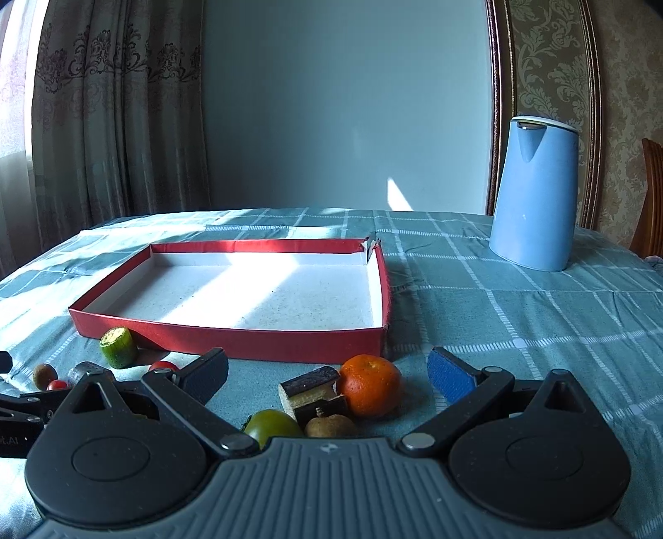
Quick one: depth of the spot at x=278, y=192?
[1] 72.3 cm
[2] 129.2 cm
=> [2] 129.2 cm
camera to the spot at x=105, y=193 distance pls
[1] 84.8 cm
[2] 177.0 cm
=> [1] 84.8 cm
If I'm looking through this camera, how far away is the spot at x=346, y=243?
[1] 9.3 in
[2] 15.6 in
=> [2] 15.6 in
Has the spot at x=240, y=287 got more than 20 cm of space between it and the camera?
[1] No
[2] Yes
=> [2] Yes
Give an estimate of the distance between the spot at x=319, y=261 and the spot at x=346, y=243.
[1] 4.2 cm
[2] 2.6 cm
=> [1] 4.2 cm
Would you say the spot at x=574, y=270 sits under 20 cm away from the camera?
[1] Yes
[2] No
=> [2] No
